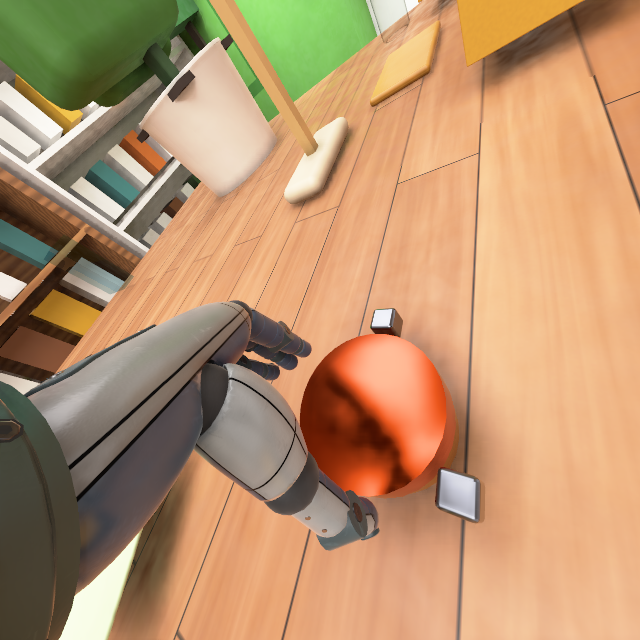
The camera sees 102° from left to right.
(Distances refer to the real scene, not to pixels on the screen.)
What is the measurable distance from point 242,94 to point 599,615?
1254 mm

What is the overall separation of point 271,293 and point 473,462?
14.07 inches

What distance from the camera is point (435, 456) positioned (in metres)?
0.14

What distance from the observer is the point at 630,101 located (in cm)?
25.0

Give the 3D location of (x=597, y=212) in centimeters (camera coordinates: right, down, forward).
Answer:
(23.2, -9.0, 21.4)

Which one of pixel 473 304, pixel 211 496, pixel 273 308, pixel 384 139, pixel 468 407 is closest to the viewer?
pixel 468 407

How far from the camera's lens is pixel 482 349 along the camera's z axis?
21.0 cm

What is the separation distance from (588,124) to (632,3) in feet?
0.74

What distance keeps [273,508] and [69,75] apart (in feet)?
3.44

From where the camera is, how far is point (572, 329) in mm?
183

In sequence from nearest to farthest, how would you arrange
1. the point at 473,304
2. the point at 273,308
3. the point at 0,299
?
the point at 473,304 < the point at 273,308 < the point at 0,299

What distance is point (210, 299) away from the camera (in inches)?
22.84

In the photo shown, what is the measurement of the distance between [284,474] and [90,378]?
0.06 m

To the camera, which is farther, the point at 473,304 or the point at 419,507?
the point at 473,304

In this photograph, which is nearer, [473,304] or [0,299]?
[473,304]

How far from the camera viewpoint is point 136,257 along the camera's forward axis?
68.34 inches

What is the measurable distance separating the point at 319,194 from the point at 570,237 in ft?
1.43

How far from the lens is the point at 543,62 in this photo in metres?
0.35

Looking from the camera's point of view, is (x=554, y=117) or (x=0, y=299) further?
(x=0, y=299)

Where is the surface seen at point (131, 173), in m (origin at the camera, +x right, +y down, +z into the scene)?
(-1.342, -1.043, 1.828)

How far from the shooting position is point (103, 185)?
68.91 inches

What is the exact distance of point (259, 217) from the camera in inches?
26.78

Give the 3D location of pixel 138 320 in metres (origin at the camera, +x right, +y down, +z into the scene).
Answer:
(-0.580, 0.002, 0.820)
